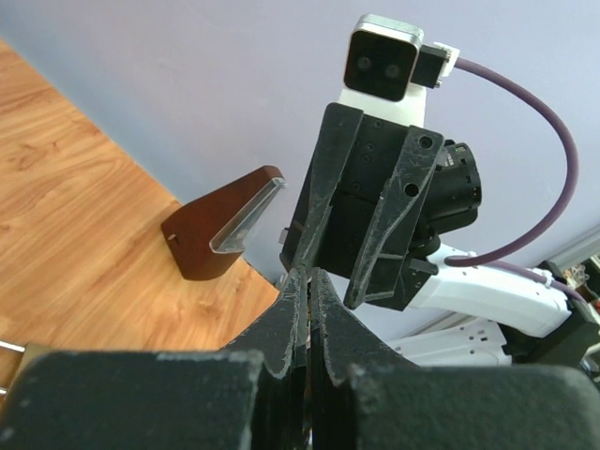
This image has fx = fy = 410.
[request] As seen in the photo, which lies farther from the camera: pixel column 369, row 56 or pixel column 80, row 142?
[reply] It's pixel column 80, row 142.
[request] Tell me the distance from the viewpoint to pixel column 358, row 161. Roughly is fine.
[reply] Close to 25 cm.
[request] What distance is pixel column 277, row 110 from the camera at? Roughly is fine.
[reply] 68 cm from the camera.
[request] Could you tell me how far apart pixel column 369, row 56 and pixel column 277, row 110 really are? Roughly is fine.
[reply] About 45 cm, straight-line.
